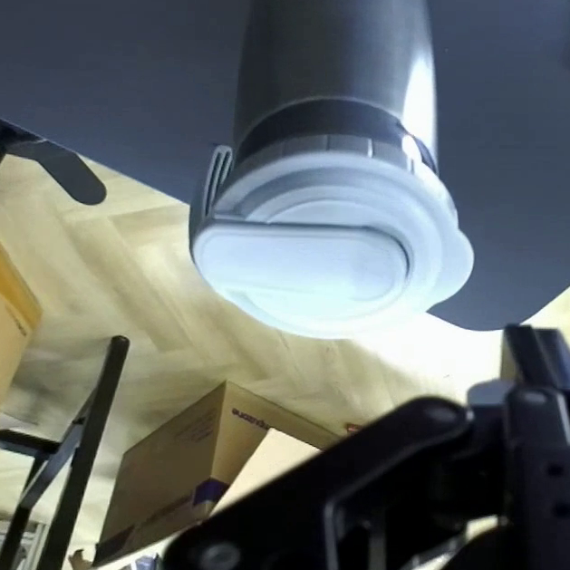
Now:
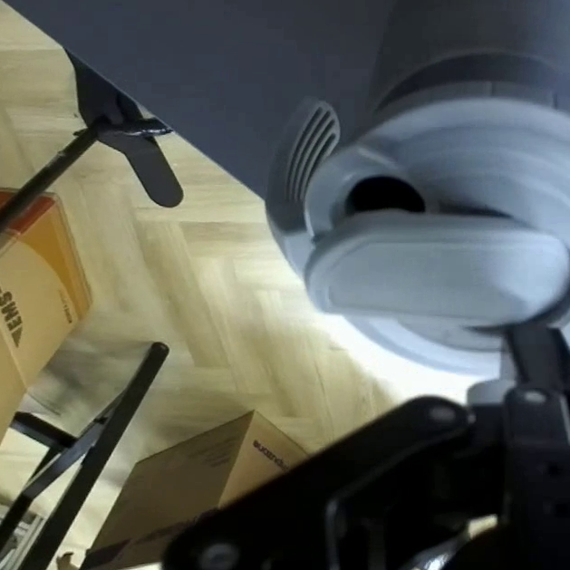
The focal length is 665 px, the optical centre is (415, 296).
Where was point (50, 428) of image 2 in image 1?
[31, 438]
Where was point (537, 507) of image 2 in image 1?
on the gripper
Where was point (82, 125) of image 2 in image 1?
out of view
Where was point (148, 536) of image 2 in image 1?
[151, 518]
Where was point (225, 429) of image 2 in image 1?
[202, 404]
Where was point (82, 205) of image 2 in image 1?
[8, 219]
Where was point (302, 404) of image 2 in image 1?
[270, 365]
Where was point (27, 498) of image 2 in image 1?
[25, 509]
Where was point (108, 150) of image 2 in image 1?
[19, 161]
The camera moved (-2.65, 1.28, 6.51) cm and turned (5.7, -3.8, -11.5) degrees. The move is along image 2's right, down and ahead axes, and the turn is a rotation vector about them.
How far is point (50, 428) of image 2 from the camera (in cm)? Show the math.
In image 1: (31, 438)
Lens distortion: small
With the camera's turn undone = (31, 438) rotated by (-5.7, 3.8, 11.5) degrees = (54, 427)
Shift in x = 54 - 50 = 4 px, too small to triangulate
Depth by eye: about 174.7 cm
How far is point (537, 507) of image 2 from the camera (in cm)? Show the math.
In image 1: it moves with the camera, so can't triangulate
Depth by eye: about 8.9 cm
